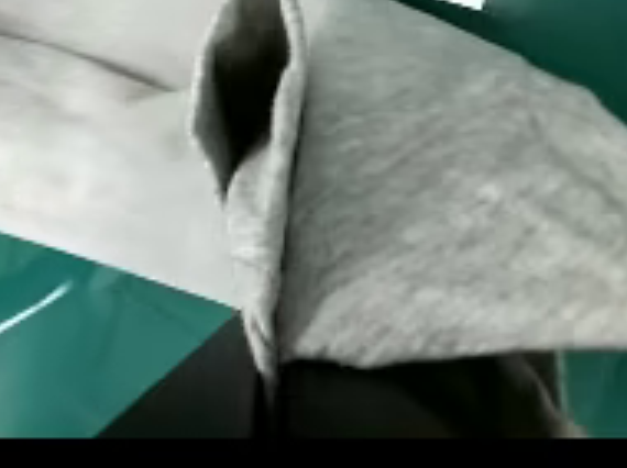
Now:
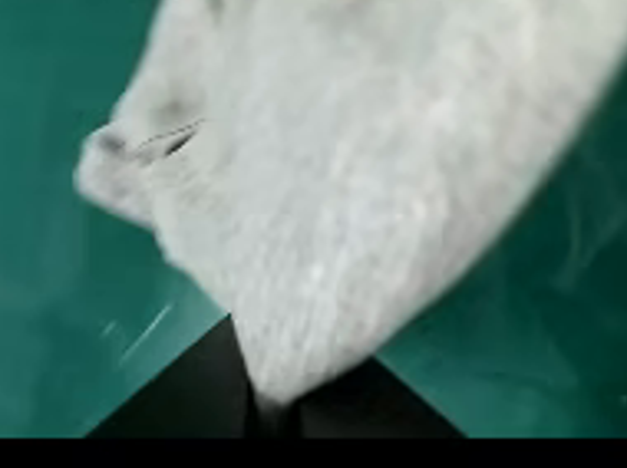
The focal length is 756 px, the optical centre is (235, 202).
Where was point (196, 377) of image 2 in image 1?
on the gripper
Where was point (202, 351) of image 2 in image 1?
on the gripper
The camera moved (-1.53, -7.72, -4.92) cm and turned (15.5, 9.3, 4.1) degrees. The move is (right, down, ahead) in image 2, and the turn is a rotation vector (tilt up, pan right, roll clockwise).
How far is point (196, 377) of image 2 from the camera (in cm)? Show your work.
Same point in image 1: it moves with the camera, so can't triangulate
Estimated depth ≈ 12.4 cm
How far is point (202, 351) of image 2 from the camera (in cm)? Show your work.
Same point in image 1: it moves with the camera, so can't triangulate
Estimated depth ≈ 13.5 cm
